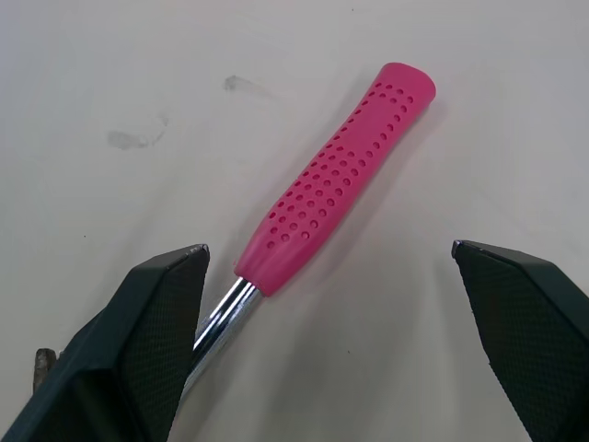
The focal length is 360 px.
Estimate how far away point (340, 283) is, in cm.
11.7
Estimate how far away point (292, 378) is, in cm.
10.5
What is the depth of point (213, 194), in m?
0.136
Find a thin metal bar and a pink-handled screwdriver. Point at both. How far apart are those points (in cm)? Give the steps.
Thin metal bar: at (213, 333), depth ≈ 10.9 cm
Pink-handled screwdriver: at (306, 215), depth ≈ 11.5 cm
Difference across the image ≈ 4.6 cm
Depth difference = 11.5 - 10.9 = 0.6 cm
Distance = √(difference across the image² + depth difference²) = √(4.6² + 0.6²) = 4.6 cm
